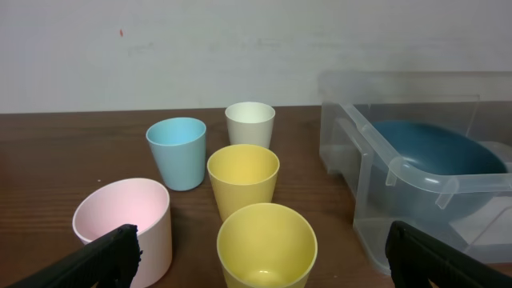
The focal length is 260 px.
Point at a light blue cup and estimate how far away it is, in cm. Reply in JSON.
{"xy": [177, 135], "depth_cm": 36.4}
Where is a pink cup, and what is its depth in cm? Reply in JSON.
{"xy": [130, 201], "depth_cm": 25.8}
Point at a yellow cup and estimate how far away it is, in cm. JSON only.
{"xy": [242, 165], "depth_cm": 31.8}
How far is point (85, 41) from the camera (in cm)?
50.3
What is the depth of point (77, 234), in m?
0.198
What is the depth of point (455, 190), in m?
0.177
